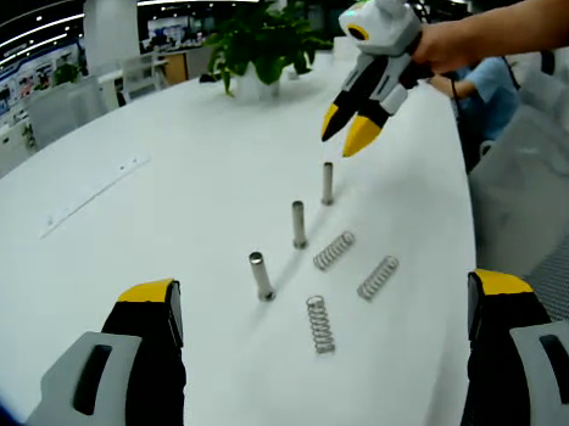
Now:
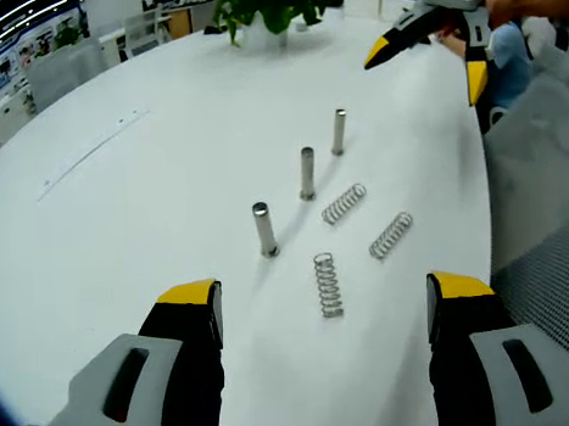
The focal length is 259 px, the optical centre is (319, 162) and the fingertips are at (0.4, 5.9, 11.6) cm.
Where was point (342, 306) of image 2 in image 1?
[334, 342]
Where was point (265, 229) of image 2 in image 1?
[260, 276]
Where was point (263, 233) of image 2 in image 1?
[259, 279]
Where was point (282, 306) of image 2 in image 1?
[277, 343]
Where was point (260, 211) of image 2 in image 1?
[256, 260]
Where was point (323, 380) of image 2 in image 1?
[317, 409]
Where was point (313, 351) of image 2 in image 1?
[307, 383]
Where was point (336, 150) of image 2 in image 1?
[326, 200]
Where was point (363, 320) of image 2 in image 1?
[353, 355]
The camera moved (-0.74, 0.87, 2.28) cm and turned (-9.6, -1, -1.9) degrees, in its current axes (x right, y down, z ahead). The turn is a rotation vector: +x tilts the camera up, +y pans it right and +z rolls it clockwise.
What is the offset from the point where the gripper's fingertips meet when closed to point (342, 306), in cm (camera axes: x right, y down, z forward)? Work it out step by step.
In image 1: (334, 342)
Lens distortion: too large to triangulate
Depth ≈ 17.6 cm
Right of the camera ≈ 1.8 cm
Down from the camera ≈ 11.1 cm
From the fingertips = (right, down, depth) - fingertips = (1.8, 11.1, 17.6) - (0.4, 5.9, 11.6) = (1.4, 5.2, 6.0) cm
Between the fingers? no
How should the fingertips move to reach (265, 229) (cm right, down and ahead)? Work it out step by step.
In image 1: (260, 276)
Lens distortion: too large to triangulate
Depth ≈ 18.4 cm
Right of the camera ≈ -4.1 cm
Down from the camera ≈ 5.0 cm
From the fingertips = (right, down, depth) - fingertips = (-4.1, 5.0, 18.4) - (0.4, 5.9, 11.6) = (-4.5, -0.9, 6.8) cm
Between the fingers? no
